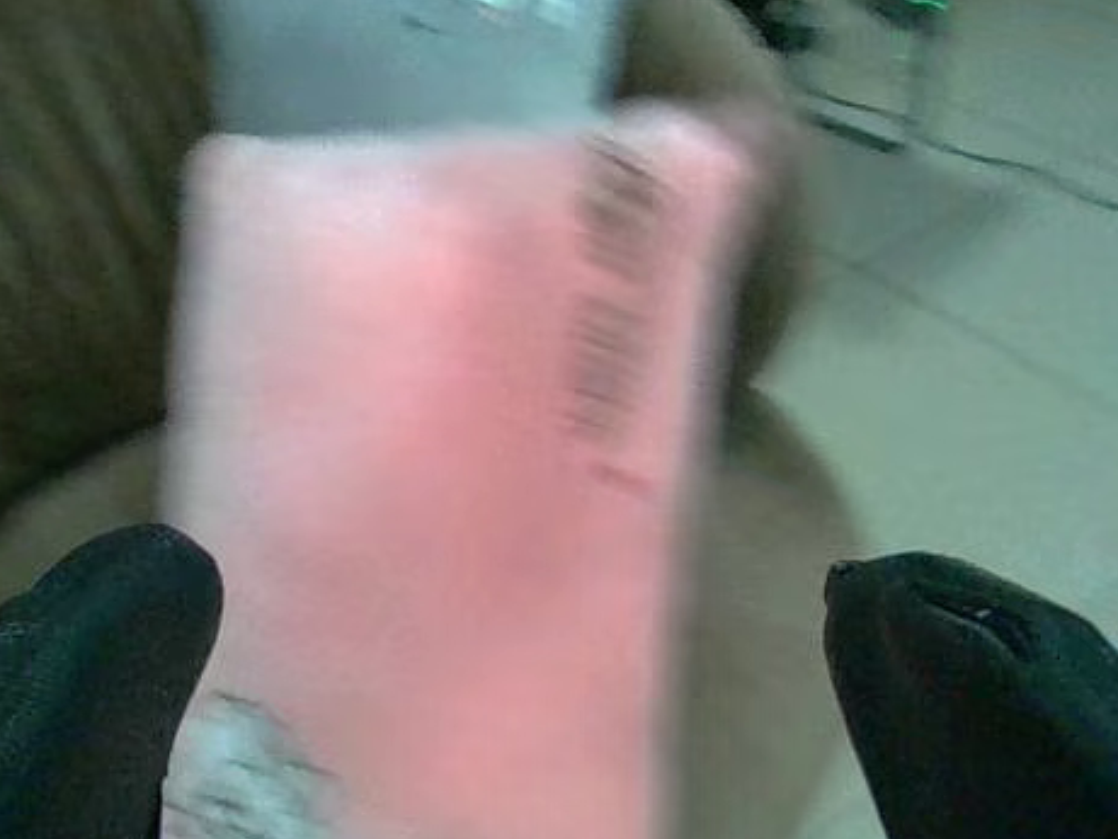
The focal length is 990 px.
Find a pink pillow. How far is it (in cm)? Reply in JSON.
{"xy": [445, 369], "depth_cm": 43.5}
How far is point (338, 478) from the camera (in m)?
0.439
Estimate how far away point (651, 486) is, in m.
0.438
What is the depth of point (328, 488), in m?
0.440
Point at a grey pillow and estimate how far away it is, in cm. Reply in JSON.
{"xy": [396, 25], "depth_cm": 55.4}
